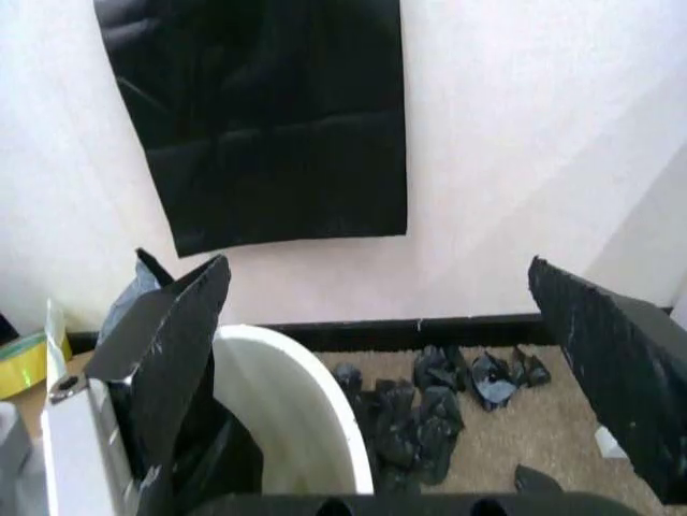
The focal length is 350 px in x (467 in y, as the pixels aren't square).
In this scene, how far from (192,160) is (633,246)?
565 mm

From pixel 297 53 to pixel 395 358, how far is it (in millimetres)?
385

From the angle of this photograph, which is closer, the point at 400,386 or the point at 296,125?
the point at 296,125

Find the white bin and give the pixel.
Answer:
(295, 413)

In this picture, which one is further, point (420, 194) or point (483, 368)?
point (483, 368)

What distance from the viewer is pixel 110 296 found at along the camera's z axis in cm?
59.9

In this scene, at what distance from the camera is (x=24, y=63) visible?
1.333 ft

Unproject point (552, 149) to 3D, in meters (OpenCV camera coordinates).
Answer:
(0.245, -0.095, 0.397)

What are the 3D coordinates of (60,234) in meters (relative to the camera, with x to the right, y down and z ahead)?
(-0.433, -0.029, 0.537)

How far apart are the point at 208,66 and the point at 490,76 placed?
294 mm

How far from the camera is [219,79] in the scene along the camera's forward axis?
364mm

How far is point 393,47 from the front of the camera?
1.111 feet

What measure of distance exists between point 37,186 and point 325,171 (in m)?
0.427

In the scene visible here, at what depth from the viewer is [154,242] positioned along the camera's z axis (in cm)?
52.8

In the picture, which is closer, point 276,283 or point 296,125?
point 296,125

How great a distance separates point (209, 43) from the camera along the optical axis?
34.7 cm

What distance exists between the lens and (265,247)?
51.3 centimetres

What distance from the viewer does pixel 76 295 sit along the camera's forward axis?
605 mm
